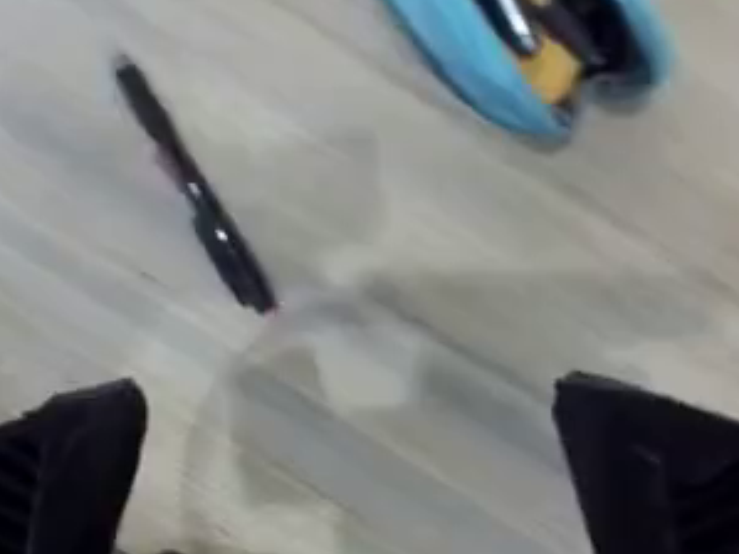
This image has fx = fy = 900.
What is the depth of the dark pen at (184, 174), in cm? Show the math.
Physical span ≈ 13.3 cm
Endpoints: (117, 59), (265, 313)
Apparent span = √((265 - 117)² + (313 - 59)²) = 294 px
Depth = focal length × physical span / apparent span = 900 × 13.3 / 294 = 40.7 cm
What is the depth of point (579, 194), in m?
0.42
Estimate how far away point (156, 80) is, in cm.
41.6
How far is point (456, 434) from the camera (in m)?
0.43
